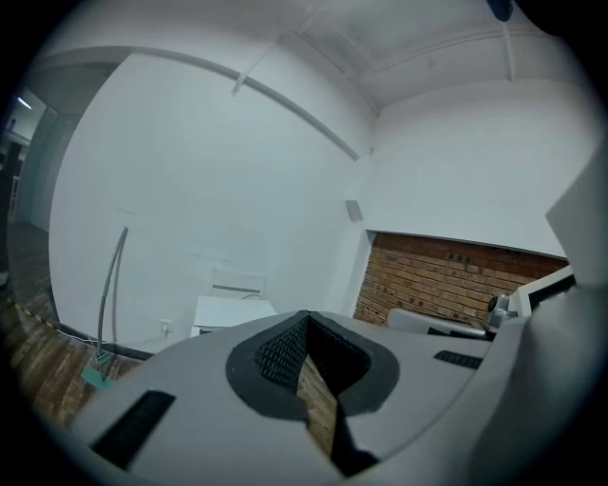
Is the point at (209,139) nearer to the camera than the point at (335,255), or the other way round? Answer: the point at (209,139)
Let me know the depth of the point at (304,215). No need to be exact. Answer: 1.07 metres
Along the viewing direction, how far away is the point at (325,221)? No need to be exact. Answer: 1.19 metres
Report the depth difference of the point at (388,245) with respect to the point at (320,140). No need to be exact. Answer: 0.18 metres
the depth at the point at (414,210)? No need to be exact. Answer: 0.98 metres
Give me the direct distance from the point at (414,210) to the point at (209,139). No need to be exact. Answer: 1.51 metres
